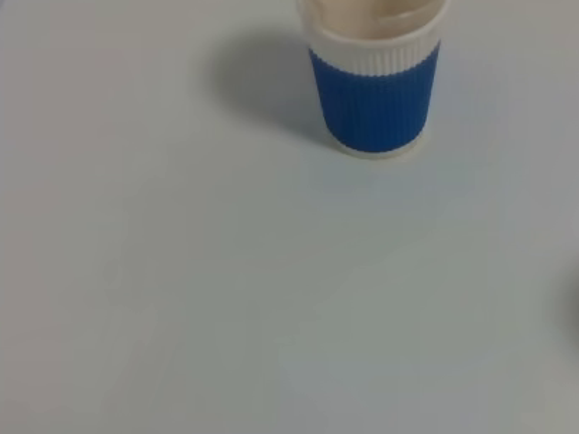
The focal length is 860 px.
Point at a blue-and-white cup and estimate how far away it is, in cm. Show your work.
Location: (373, 49)
Edges: (312, 57), (437, 57)
Span in the image = 437 − 312 = 125 px
Physical span ≈ 6.0 cm
Distance = focal length × physical span / span in the image = 860 × 6.0 / 125 = 41.3 cm
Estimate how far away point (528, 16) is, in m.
0.540
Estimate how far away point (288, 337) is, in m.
0.394
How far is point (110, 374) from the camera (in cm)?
38.2
